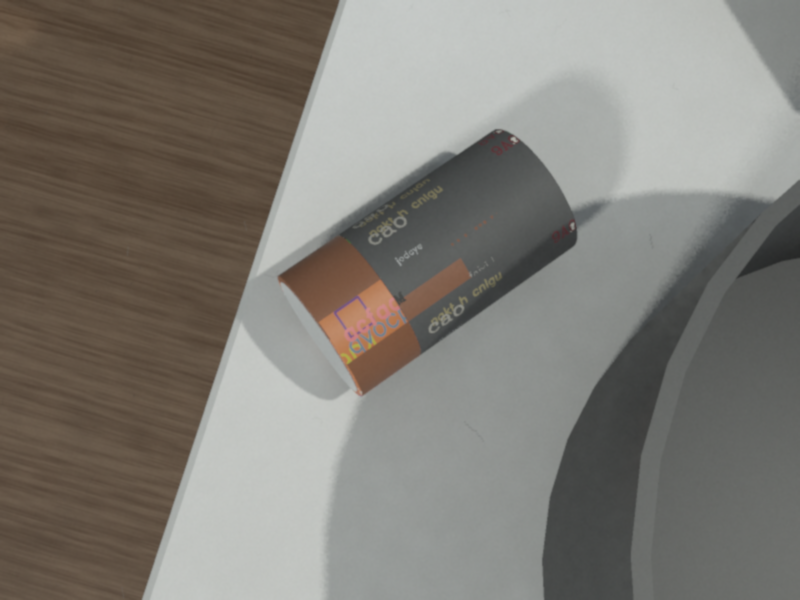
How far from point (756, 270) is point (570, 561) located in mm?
94

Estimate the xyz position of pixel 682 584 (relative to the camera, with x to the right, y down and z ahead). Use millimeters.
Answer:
(64, 64, 254)

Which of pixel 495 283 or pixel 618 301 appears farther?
pixel 618 301

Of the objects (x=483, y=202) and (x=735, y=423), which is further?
(x=735, y=423)

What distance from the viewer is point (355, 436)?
26.3 centimetres

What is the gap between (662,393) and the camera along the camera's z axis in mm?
172

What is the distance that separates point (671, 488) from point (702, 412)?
0.064 ft

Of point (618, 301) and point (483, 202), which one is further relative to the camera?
point (618, 301)

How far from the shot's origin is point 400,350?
24.3cm

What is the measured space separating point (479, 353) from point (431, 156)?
0.051 metres

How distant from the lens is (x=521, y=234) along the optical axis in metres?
0.245

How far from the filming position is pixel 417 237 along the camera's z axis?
24.1 cm

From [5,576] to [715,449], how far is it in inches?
36.81

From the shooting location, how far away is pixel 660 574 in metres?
0.255

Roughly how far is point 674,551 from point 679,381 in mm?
97

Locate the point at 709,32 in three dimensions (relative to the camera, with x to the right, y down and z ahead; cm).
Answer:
(8.0, -6.9, 29.1)

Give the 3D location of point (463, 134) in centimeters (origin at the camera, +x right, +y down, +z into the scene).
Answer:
(1.6, -4.2, 28.2)

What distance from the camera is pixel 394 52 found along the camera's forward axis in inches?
11.26

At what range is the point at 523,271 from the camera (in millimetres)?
250

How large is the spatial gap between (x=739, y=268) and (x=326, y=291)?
92 millimetres

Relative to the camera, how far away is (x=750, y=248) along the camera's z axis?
0.178 meters
